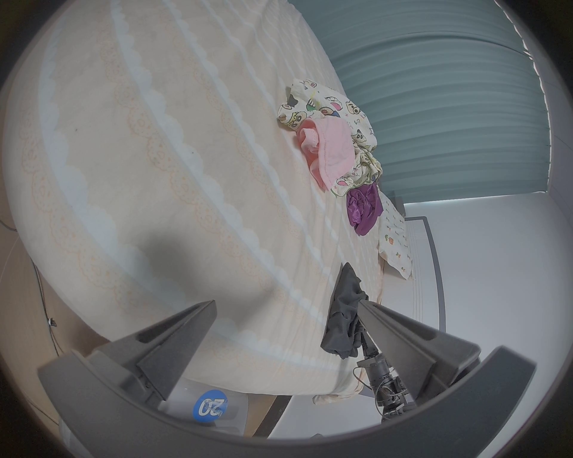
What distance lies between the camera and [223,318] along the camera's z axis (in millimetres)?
113

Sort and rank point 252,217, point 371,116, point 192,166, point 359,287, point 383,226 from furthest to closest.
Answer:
1. point 371,116
2. point 383,226
3. point 359,287
4. point 252,217
5. point 192,166

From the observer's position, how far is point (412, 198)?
1417mm

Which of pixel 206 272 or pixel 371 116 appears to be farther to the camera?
pixel 371 116

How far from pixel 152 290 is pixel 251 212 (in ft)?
0.347

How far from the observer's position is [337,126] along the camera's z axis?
0.224 m

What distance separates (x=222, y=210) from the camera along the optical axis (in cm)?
12.3

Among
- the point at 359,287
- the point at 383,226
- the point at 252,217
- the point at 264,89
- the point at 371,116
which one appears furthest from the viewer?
the point at 371,116

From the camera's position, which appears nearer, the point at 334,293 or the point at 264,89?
the point at 264,89

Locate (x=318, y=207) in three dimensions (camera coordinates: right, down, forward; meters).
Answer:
(0.055, -0.036, 0.260)

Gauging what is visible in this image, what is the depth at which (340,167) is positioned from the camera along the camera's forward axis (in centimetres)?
27.4

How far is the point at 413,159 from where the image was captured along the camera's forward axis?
1167 millimetres

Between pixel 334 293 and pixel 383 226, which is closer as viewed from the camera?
pixel 334 293

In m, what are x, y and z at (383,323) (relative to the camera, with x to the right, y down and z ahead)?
(0.050, 0.048, 0.063)

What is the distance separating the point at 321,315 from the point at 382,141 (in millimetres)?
1622

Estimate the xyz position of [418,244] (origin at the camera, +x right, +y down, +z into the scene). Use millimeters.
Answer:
(1086, 123, 1030)

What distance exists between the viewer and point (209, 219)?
0.369 ft

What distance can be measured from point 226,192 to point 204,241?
0.153 feet

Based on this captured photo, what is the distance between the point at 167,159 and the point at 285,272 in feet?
0.531

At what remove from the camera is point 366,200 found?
0.405m

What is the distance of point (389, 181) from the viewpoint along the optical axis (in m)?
1.452

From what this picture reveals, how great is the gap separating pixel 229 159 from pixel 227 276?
0.105m

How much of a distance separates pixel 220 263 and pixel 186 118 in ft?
0.402
